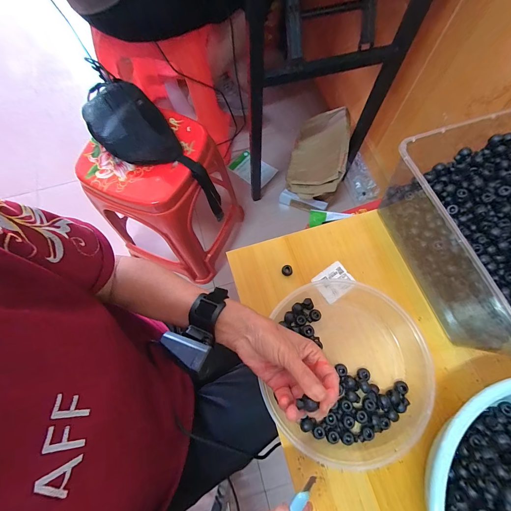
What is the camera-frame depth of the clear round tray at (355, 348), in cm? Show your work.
Edges: (347, 281), (347, 470)
True size across the line of sight ≈ 26.3 cm
Size in pixels = 470 - 281 = 189 px
Focal length ≈ 270 px
Distance = focal length · true size / size in pixels = 270 · 26.3 / 189 = 37.6 cm
